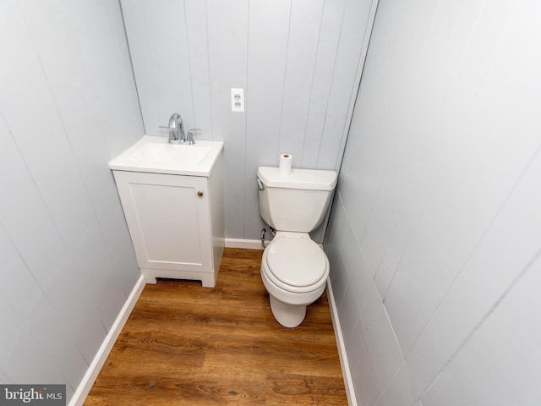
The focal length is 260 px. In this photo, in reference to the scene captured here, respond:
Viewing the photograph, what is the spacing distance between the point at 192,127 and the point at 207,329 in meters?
1.20

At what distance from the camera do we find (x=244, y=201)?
6.01ft

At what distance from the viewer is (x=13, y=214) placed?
0.79 m

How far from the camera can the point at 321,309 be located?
1.65 m

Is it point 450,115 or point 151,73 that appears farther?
point 151,73

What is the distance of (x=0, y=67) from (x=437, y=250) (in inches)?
51.6

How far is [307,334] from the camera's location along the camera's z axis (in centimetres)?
150

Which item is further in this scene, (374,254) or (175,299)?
(175,299)

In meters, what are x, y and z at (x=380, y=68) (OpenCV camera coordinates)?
(0.49, -0.60, 1.15)

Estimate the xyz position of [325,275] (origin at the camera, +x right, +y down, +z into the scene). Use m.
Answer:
(0.29, 0.38, 1.34)

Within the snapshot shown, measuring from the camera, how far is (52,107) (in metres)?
0.91

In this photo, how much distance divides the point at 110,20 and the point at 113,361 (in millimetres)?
1655

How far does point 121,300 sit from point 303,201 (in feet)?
3.89

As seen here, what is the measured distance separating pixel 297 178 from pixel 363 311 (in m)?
0.80

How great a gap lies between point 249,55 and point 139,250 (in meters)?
1.28

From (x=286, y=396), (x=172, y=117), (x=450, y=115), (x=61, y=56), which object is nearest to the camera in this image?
(x=450, y=115)

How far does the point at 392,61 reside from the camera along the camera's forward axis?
1.05m

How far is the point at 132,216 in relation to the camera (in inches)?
55.7

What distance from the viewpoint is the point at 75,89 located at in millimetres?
1007

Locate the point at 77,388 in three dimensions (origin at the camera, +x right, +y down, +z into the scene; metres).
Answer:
(-0.84, 0.81, 1.12)

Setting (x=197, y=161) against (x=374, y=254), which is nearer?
(x=374, y=254)

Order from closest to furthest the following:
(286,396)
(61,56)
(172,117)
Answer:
(61,56)
(286,396)
(172,117)

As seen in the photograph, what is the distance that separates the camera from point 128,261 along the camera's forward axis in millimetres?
1491
